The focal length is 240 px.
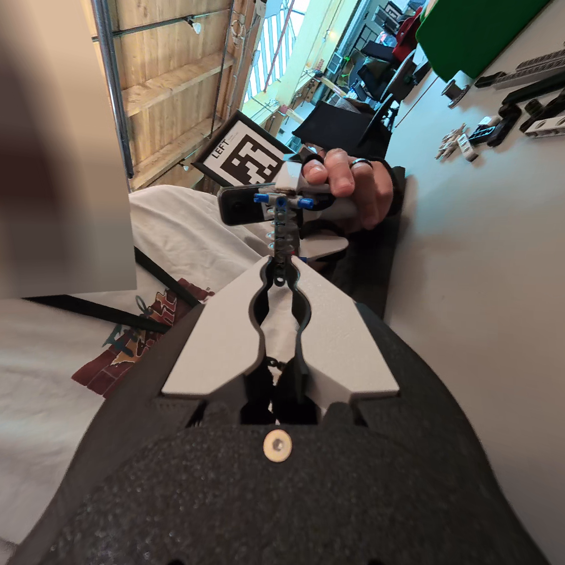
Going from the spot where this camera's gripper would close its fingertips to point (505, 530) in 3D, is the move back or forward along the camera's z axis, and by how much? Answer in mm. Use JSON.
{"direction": "back", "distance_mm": 110}

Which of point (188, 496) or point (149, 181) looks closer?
point (188, 496)

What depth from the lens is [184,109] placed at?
4245 millimetres

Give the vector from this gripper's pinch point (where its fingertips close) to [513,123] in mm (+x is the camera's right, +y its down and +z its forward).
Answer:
(194, -118, 46)

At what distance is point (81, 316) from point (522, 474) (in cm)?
35.5

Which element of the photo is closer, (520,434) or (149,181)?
(520,434)

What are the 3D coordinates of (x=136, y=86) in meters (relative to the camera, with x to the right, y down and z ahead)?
(-2.001, -2.677, 3.240)

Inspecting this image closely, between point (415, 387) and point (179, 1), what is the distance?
4984 mm

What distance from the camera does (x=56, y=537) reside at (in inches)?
1.62

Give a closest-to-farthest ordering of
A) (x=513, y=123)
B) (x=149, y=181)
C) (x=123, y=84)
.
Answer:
(x=513, y=123) → (x=123, y=84) → (x=149, y=181)

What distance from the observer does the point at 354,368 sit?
2.75 inches

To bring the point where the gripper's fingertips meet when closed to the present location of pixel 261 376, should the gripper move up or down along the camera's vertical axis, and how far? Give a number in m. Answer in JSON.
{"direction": "down", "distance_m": 0.046}

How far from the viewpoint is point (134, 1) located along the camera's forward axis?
103.95 inches

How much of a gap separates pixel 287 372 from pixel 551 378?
0.637 feet

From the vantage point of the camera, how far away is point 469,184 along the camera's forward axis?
20.7 cm

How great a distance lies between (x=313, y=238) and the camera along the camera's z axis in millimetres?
228

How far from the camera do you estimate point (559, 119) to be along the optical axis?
15.0cm

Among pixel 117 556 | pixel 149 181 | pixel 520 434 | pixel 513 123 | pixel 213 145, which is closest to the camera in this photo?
pixel 117 556

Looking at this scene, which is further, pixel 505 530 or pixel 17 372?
pixel 17 372

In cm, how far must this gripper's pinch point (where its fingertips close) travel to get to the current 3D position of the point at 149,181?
493.0

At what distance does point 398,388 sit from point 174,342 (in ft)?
0.23

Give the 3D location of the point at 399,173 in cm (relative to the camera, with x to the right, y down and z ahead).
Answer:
(17.0, -15.8, 34.4)

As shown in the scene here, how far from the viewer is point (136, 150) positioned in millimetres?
3769

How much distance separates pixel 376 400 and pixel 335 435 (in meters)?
0.02

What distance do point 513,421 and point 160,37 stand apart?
483.4cm

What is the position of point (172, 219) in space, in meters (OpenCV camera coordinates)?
(-0.173, -0.099, 0.372)

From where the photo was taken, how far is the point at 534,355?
102 millimetres
